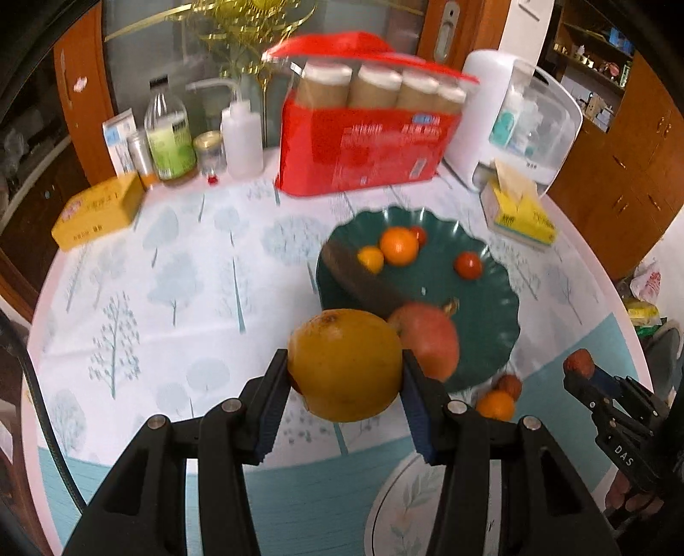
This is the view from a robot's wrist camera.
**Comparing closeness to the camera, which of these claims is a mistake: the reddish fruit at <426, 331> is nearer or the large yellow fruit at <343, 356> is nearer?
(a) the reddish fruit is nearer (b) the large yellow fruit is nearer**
(a)

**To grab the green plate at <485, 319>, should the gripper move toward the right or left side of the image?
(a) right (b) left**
(a)

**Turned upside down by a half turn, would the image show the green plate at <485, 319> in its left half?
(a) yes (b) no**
(a)

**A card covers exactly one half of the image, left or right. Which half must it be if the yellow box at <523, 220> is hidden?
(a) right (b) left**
(a)

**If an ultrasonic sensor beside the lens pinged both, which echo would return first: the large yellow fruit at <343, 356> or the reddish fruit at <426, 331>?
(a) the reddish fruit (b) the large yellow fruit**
(b)

